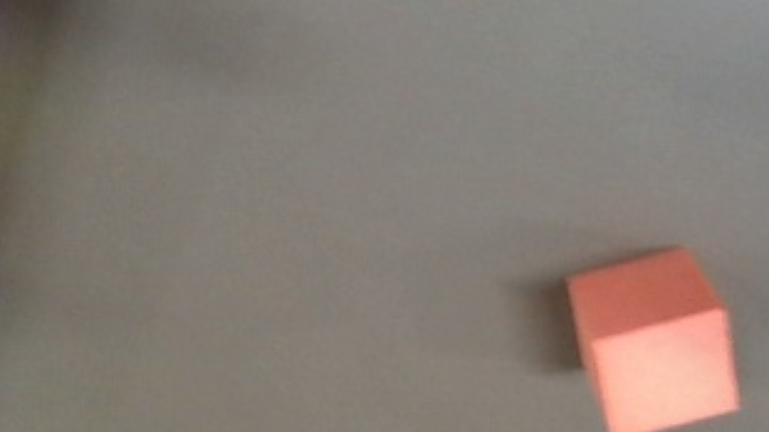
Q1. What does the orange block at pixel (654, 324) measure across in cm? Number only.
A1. 6.8

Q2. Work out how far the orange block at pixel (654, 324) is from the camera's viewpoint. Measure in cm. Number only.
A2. 43.3

